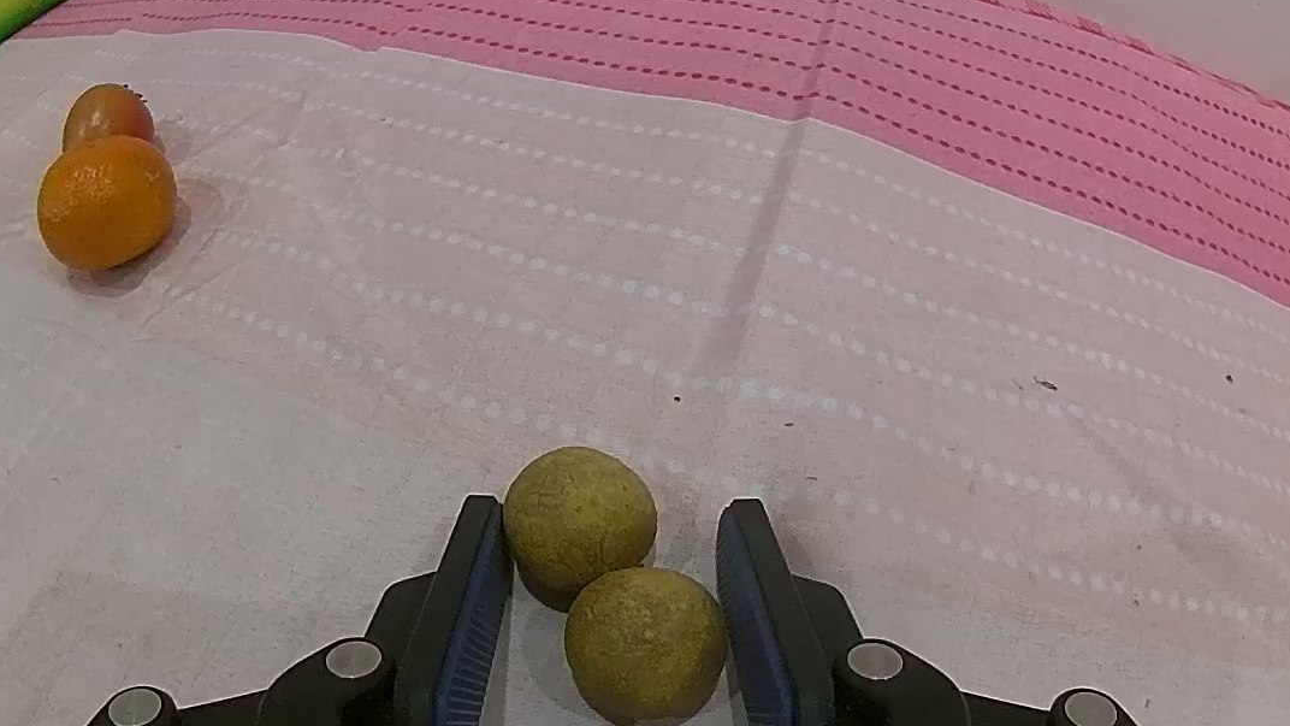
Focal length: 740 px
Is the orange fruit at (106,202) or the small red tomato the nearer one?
The orange fruit, it seems.
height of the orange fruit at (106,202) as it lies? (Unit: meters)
It's 0.030 metres tall.
